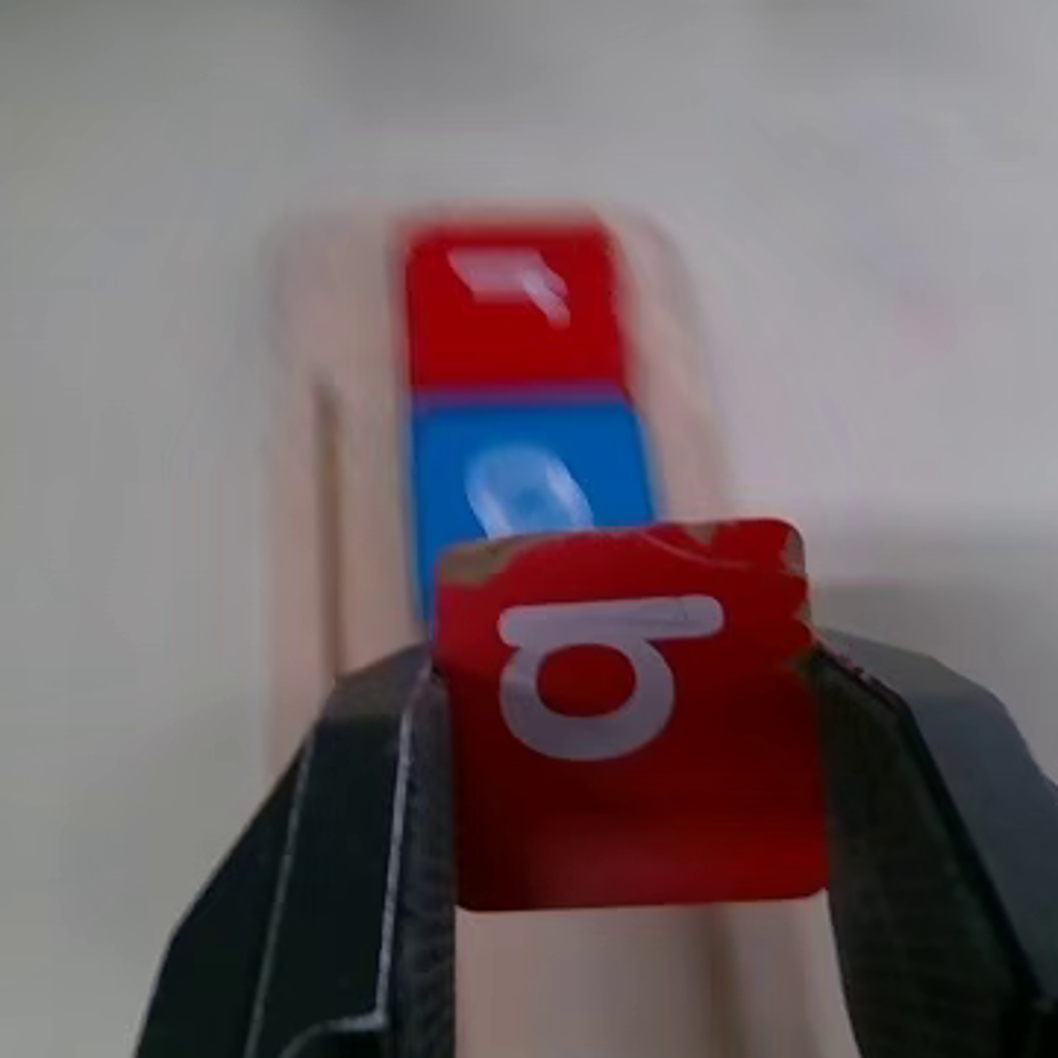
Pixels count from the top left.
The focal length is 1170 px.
I'd like to know the width of the red block at x=624, y=665. (in cm)
roughly 2.9 cm
Need the farther of the blue block at x=501, y=471 and the red block at x=624, y=665 from the camera.
I think the blue block.
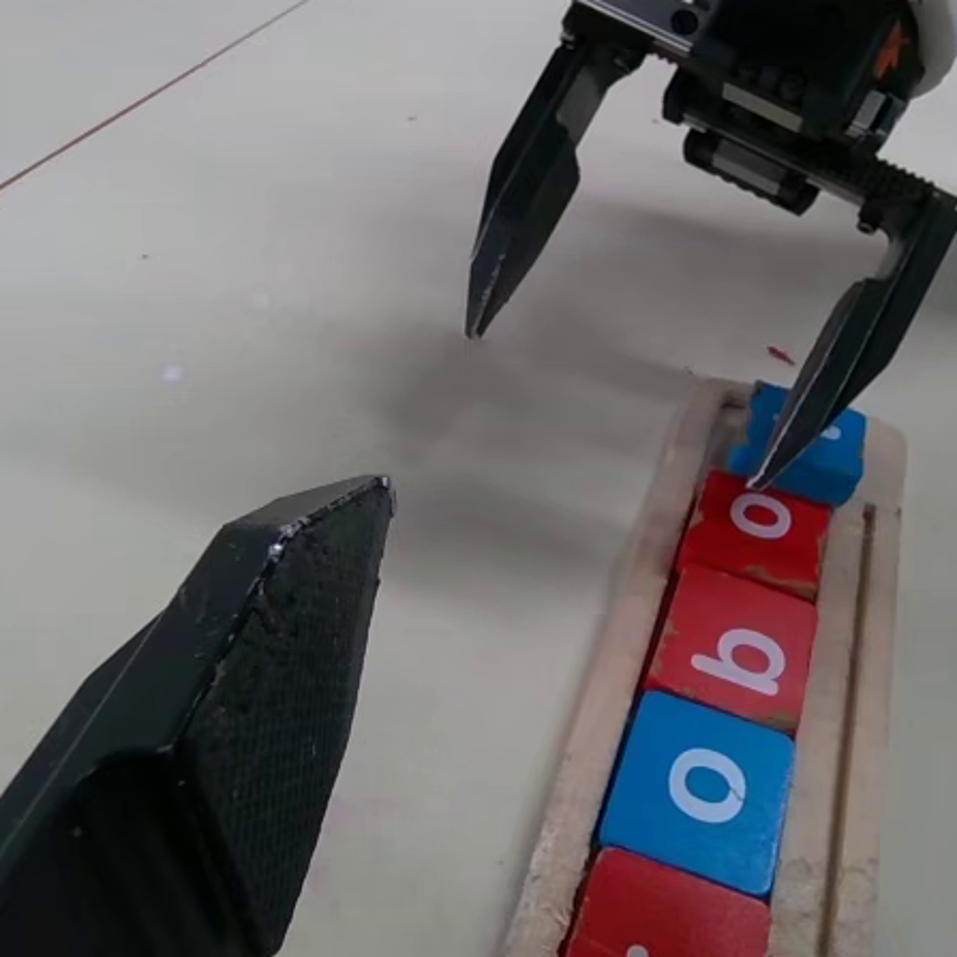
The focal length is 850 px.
I'd like to know the width of the blue block at x=703, y=776. (in cm)
roughly 2.9 cm
